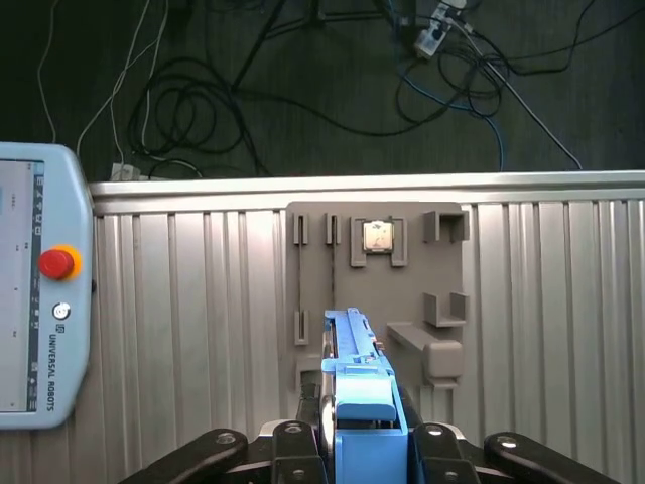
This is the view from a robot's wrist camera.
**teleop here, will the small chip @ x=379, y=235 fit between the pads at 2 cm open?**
no

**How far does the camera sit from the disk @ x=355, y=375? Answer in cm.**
12.0 cm

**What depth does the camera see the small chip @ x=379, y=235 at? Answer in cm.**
45.5 cm

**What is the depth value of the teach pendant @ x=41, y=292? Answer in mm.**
411 mm

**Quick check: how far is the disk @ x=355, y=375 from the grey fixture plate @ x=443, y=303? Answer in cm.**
37.2 cm

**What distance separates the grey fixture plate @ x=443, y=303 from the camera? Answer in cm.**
46.7 cm

